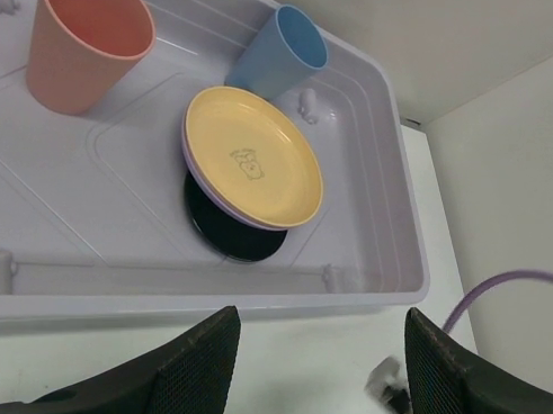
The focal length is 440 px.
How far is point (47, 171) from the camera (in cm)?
42.2
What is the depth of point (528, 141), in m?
0.862
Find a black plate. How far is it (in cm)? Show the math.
Location: (238, 240)
Edge pixels: (185, 200), (273, 253)
Apparent size = √((273 - 185)² + (253 - 200)²) = 103 px
Actual size ≈ 12.6 cm
Distance = focal length · actual size / apparent size = 440 · 12.6 / 103 = 53.8 cm
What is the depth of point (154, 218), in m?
0.486
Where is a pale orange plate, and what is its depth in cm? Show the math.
Location: (252, 155)
Edge pixels: (194, 98), (312, 215)
Apparent size = √((312 - 194)² + (215 - 98)²) = 166 px
Actual size ≈ 19.7 cm
Distance = focal length · actual size / apparent size = 440 · 19.7 / 166 = 52.2 cm
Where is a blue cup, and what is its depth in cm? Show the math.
Location: (287, 51)
Edge pixels: (256, 93), (312, 23)
Apparent size = √((312 - 256)² + (93 - 23)²) = 90 px
Actual size ≈ 11.6 cm
Distance = focal length · actual size / apparent size = 440 · 11.6 / 90 = 56.7 cm
